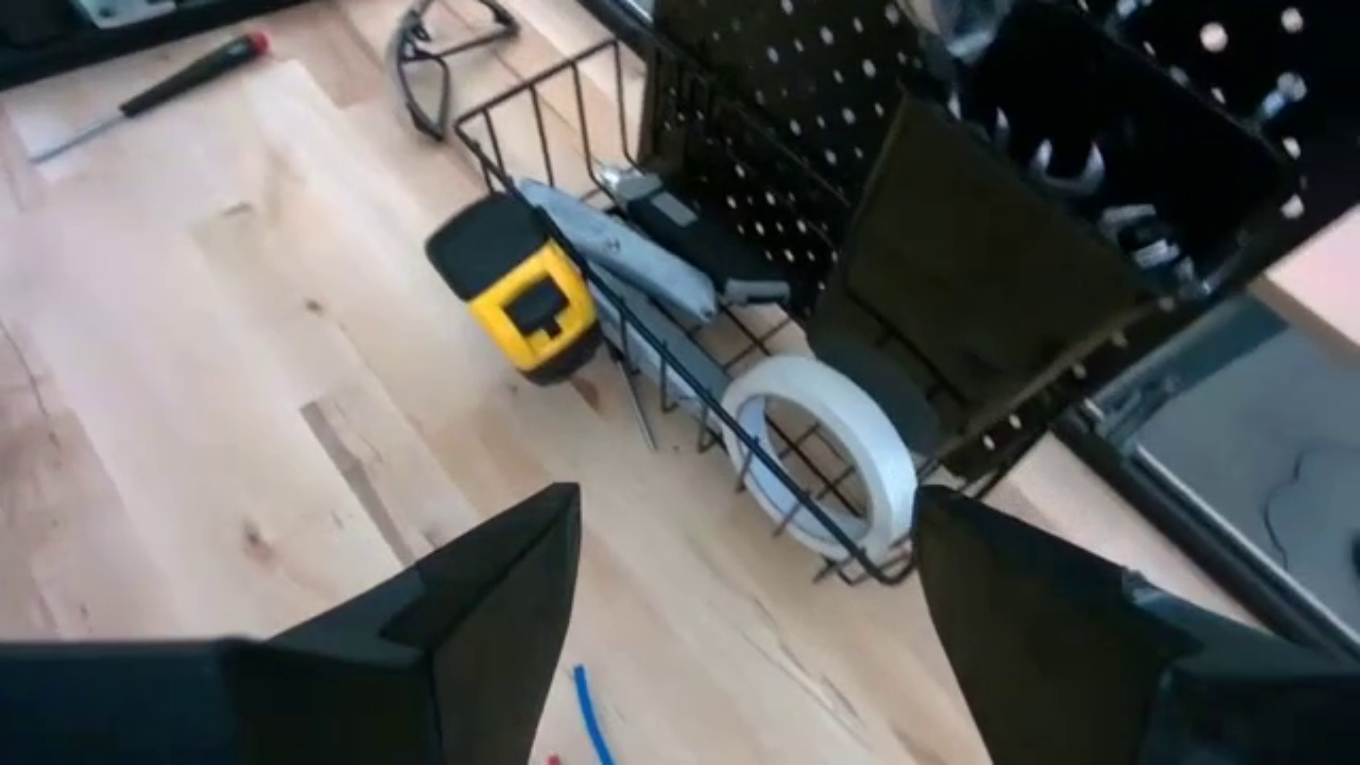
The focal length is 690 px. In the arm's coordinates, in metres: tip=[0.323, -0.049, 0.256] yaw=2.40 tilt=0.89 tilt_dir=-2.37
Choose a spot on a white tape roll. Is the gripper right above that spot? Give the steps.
White tape roll: at (819, 460)
Where the gripper would land: (669, 696)
Offset right in the picture ≈ 0.085 m
Offset up in the picture ≈ 0.125 m
Picture right, in the arm's axes = (cos(yaw), sin(yaw)) = (cos(2.40), sin(2.40)) = (-0.737, 0.675)
Picture up, in the arm's axes = (-sin(yaw), cos(yaw)) = (-0.675, -0.737)
Move = offset right · picture right + offset up · picture up = 0.085 · (-0.737, 0.675) + 0.125 · (-0.675, -0.737) = (-0.147, -0.035) m
Goal = tip + move = (0.323, -0.049) + (-0.147, -0.035) = (0.176, -0.084) m
Length of the move = √((-0.147)² + (-0.035)²) = 0.151 m
Lined up (within 0.02 m)? 0.151 ≥ 0.02, so no
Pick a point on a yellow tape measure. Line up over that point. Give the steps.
Yellow tape measure: at (521, 298)
Where the gripper would land: (669, 696)
Offset right in the picture ≈ -0.070 m
Offset up in the picture ≈ 0.142 m
Picture right, in the arm's axes = (cos(yaw), sin(yaw)) = (cos(2.40), sin(2.40)) = (-0.737, 0.675)
Picture up, in the arm's axes = (-sin(yaw), cos(yaw)) = (-0.675, -0.737)
Move = offset right · picture right + offset up · picture up = -0.070 · (-0.737, 0.675) + 0.142 · (-0.675, -0.737) = (-0.044, -0.152) m
Goal = tip + move = (0.323, -0.049) + (-0.044, -0.152) = (0.279, -0.201) m
Length of the move = √((-0.044)² + (-0.152)²) = 0.158 m
Already lined up (within 0.02 m)? 0.158 ≥ 0.02, so no
